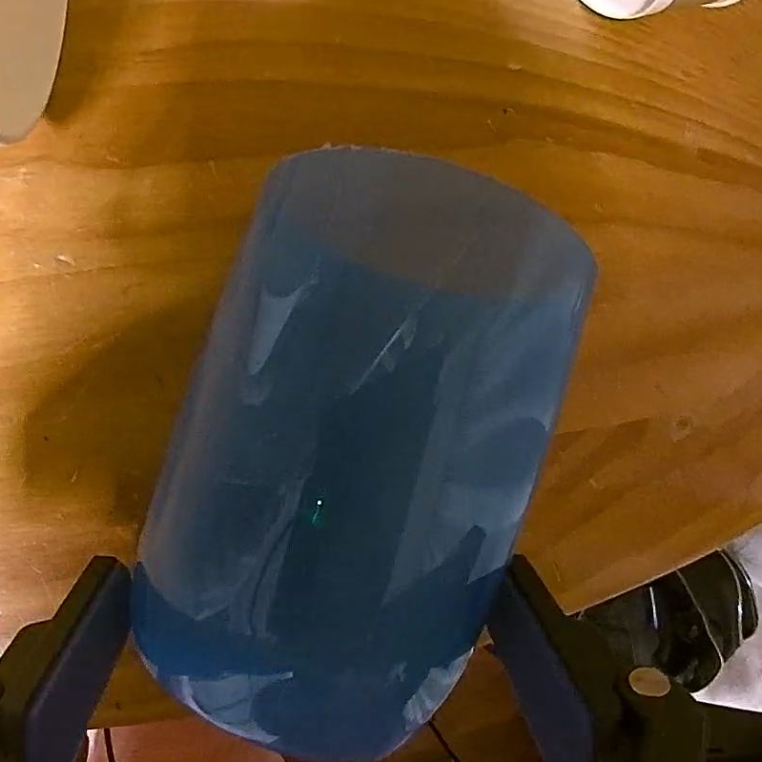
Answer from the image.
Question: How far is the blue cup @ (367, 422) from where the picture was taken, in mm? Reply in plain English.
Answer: The distance from the camera to the blue cup @ (367, 422) is 82 millimeters.

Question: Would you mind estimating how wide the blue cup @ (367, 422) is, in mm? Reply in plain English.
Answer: To grasp the blue cup @ (367, 422), the gripper must open about 61 millimeters.

